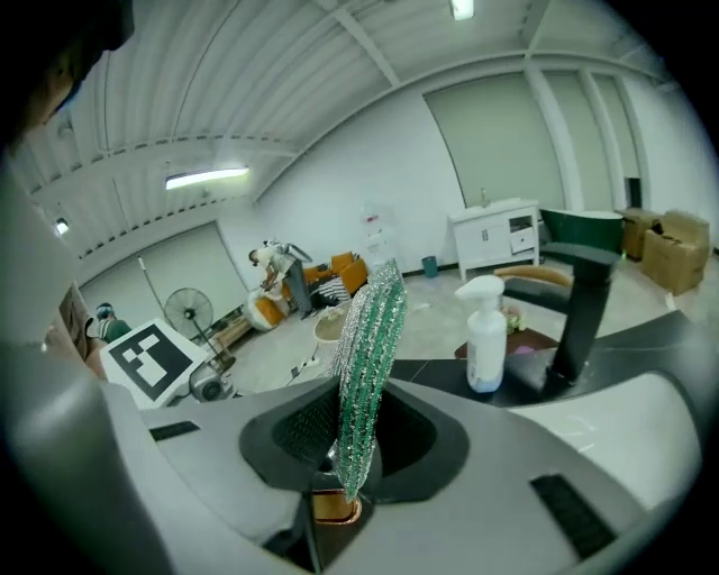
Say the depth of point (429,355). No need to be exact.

1.3 m.

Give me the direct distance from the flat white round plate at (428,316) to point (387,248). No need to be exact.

I don't see a flat white round plate.

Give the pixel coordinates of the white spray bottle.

(485,336)

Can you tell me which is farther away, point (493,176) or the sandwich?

I can't see the sandwich here.

